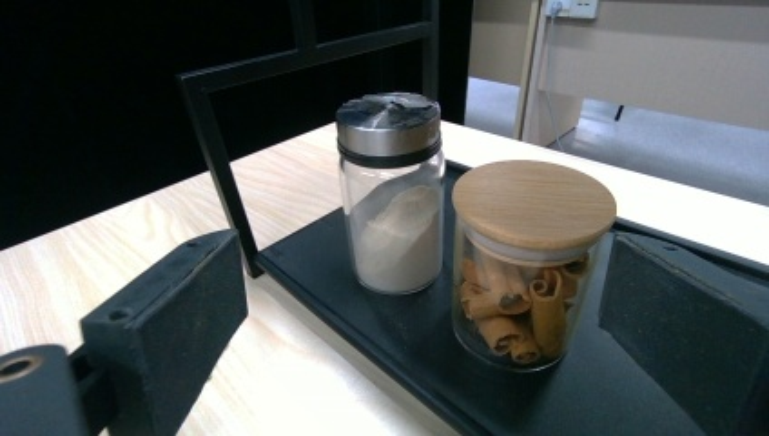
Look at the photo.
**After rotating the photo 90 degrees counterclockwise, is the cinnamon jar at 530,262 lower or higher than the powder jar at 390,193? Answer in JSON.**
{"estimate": "higher"}

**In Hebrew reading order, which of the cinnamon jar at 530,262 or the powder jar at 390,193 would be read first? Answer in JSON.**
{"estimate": "the cinnamon jar"}

